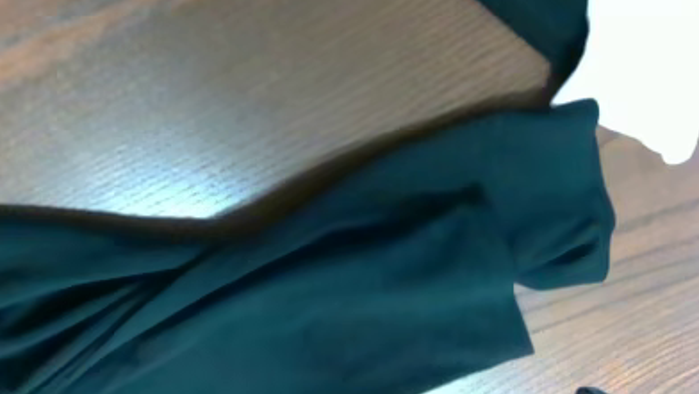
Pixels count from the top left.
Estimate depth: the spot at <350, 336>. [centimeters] 34.3cm.
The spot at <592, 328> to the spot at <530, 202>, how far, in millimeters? 111mm.
